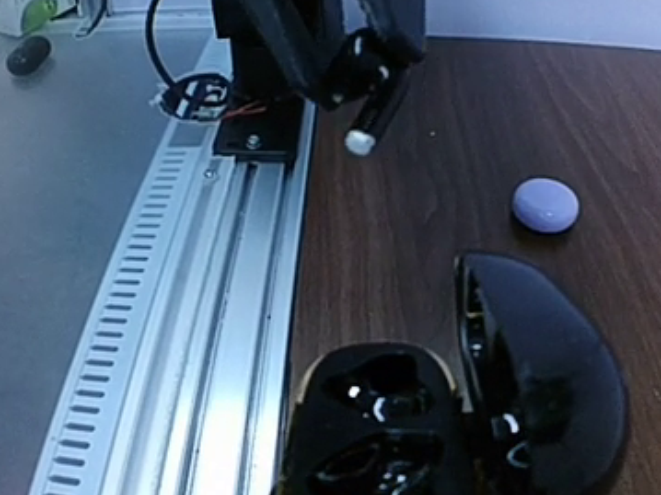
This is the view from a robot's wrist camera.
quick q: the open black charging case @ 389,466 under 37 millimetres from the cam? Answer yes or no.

no

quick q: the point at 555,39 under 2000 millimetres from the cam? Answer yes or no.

yes

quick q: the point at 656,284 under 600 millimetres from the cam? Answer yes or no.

yes

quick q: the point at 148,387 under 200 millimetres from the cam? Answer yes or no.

no

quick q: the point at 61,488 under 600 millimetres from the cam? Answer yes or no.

yes

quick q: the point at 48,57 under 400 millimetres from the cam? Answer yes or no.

no

